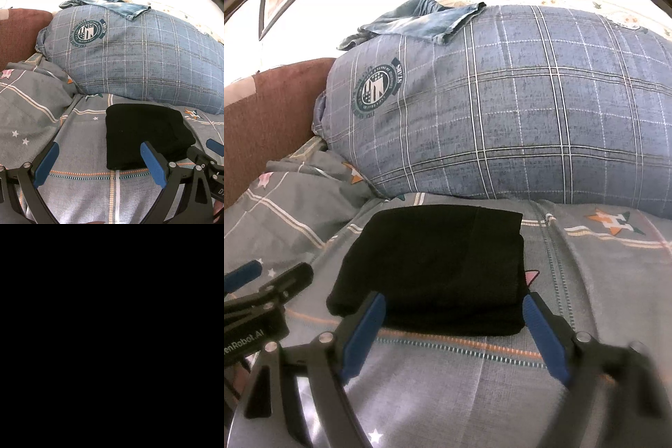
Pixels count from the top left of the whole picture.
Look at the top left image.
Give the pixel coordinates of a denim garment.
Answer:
(113, 6)

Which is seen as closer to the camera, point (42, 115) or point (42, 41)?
point (42, 115)

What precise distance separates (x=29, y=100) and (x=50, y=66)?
0.595 feet

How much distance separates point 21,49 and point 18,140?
0.486 metres

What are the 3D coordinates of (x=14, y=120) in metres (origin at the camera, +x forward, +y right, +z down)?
(0.168, -0.224, 0.021)

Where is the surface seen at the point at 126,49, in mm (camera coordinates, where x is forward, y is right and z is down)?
(362, 61, -245)

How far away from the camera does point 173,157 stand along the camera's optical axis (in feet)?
0.586

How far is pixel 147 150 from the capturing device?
0.097 meters

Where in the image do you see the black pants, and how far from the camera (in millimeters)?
(146, 134), 196 millimeters

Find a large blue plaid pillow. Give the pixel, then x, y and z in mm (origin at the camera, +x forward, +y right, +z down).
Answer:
(139, 58), at (369, 111, -207)

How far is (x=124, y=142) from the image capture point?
0.598 feet

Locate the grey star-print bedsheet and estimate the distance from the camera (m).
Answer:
[87, 189], 0.151 m

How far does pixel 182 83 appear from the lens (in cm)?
38.2

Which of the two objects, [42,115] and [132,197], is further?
[42,115]

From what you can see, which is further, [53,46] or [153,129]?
[53,46]

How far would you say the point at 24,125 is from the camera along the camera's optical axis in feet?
0.612

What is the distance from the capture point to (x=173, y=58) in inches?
13.93

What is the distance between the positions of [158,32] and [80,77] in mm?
396

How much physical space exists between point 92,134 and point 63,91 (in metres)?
0.198

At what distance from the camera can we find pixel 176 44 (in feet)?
1.089

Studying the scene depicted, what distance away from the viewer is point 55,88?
32.1cm
